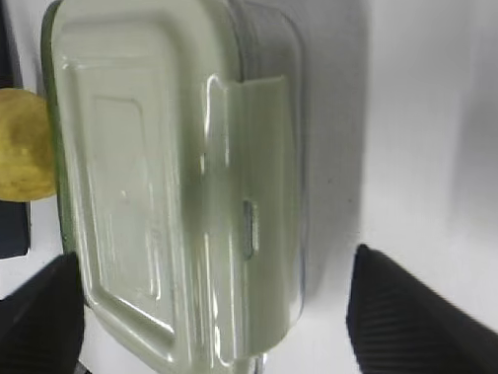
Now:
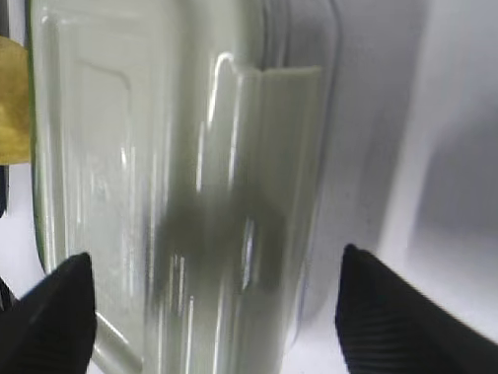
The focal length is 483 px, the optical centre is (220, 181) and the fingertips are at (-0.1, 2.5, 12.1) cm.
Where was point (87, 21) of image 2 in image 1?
[99, 63]
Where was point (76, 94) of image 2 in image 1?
[96, 122]
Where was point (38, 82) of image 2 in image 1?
[64, 117]
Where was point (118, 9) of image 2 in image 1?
[125, 50]
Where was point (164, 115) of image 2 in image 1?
[170, 127]
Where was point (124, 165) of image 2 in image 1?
[142, 172]
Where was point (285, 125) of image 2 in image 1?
[265, 124]
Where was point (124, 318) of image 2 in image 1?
[154, 302]
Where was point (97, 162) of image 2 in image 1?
[119, 174]
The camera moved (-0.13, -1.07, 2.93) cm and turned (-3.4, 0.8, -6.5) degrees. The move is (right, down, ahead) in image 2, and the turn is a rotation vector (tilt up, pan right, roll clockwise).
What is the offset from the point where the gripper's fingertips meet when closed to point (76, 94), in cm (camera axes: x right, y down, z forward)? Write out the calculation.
Same point in image 1: (96, 122)
Lens distortion: small
Without the rotation = (96, 122) rotated by (3.4, -0.8, 6.5) degrees = (97, 78)
Parallax in x = 97 - 76 = 21 px
Pixels from centre = 97 - 220 = -123 px
Depth = (focal length * move right - pixels from centre * move ahead) / parallax = (483 * (-0.13) - (-123) * 2.93) / 21 = (-62.79 - (-360.39)) / 21 = 297.6 / 21 = 14.2 cm
Right of the camera = (x - centre x) * depth / focal length = (76 - 220) * 14.2 / 483 = -4.2 cm
Down from the camera = (y - centre y) * depth / focal length = (94 - 181) * 14.2 / 483 = -2.6 cm
From the fingertips = (right, down, depth) - fingertips = (-4.2, -2.6, 14.2) - (-0.1, 2.5, 12.1) = (-4.1, -5.1, 2.1) cm
Between the fingers? no
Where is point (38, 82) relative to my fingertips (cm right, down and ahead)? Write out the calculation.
Same point in image 1: (64, 117)
Lens distortion: small
Without the rotation = (64, 117) rotated by (3.4, -0.8, 6.5) degrees = (65, 69)
Parallax in x = 65 - 38 = 27 px
Pixels from centre = 65 - 220 = -155 px
Depth = (focal length * move right - pixels from centre * move ahead) / parallax = (483 * (-0.13) - (-155) * 2.93) / 27 = (-62.79 - (-454.15)) / 27 = 391.36 / 27 = 14.5 cm
Right of the camera = (x - centre x) * depth / focal length = (38 - 220) * 14.5 / 483 = -5.5 cm
Down from the camera = (y - centre y) * depth / focal length = (82 - 181) * 14.5 / 483 = -3.0 cm
From the fingertips = (right, down, depth) - fingertips = (-5.5, -3.0, 14.5) - (-0.1, 2.5, 12.1) = (-5.4, -5.5, 2.4) cm
Between the fingers? no
